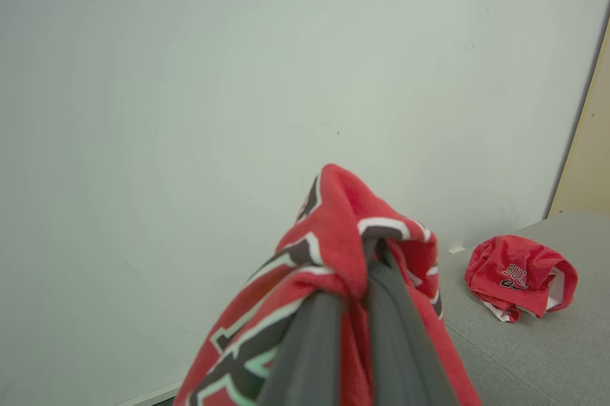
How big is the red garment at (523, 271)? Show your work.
True span ≈ 14.2 cm
Edge pixels: (505, 321), (535, 242)
Span in pixels = √((535 − 505)² + (321 − 242)²) = 85 px
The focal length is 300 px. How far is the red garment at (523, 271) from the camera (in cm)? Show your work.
Depth = focal length × true span / span in pixels = 300 × 14.2 / 85 = 50.1 cm
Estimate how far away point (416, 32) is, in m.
0.691
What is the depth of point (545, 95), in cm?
113.1
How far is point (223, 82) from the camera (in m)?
0.495
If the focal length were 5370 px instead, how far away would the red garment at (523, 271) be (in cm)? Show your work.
Depth = focal length × true span / span in pixels = 5370 × 14.2 / 85 = 897.1 cm
